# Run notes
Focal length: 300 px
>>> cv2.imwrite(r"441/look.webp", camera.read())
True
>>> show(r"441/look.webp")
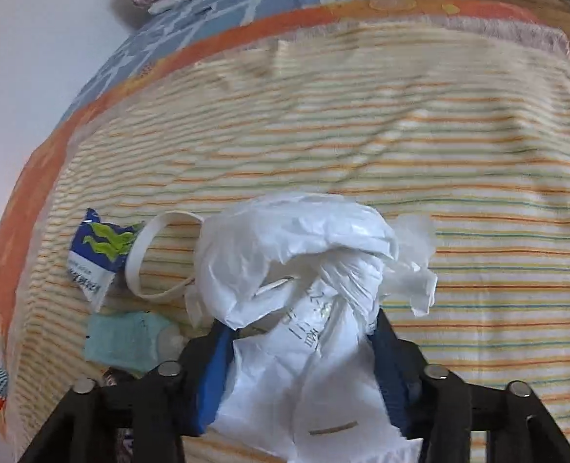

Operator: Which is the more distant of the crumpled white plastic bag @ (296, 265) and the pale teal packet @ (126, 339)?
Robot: the pale teal packet
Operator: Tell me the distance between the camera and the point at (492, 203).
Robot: 126 millimetres
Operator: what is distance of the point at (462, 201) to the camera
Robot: 133 millimetres
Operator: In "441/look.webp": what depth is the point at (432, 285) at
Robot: 106 millimetres
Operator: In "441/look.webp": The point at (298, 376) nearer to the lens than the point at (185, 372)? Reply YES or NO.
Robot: NO
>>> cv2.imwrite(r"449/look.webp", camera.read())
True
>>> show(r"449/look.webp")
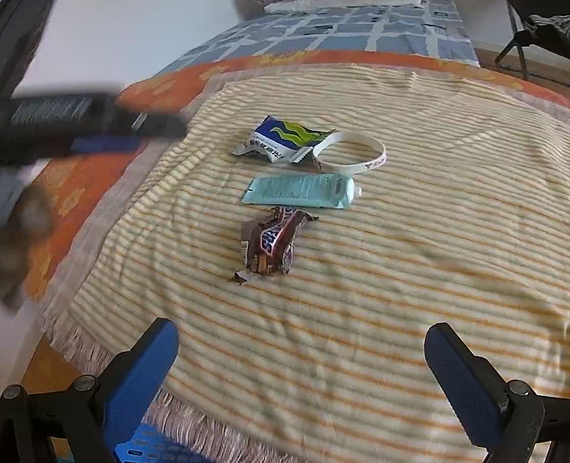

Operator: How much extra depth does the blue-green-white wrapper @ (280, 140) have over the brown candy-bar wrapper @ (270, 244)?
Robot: 84 millimetres
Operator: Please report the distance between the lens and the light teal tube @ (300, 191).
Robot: 266 millimetres
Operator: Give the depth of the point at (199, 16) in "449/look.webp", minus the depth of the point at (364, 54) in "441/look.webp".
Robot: 773 millimetres
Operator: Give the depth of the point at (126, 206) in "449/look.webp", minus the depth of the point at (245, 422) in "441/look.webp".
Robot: 236 millimetres
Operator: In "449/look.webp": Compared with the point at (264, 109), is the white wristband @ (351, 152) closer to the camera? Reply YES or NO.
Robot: YES
